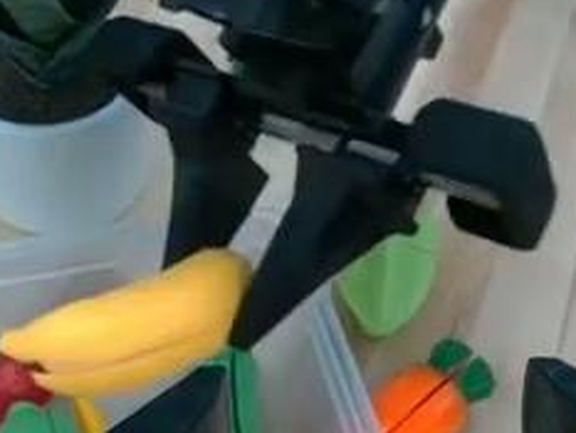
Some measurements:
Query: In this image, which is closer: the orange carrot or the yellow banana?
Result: yellow banana
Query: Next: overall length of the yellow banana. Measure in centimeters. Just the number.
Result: 7.0
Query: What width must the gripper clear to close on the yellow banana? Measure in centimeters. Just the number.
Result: 3.1
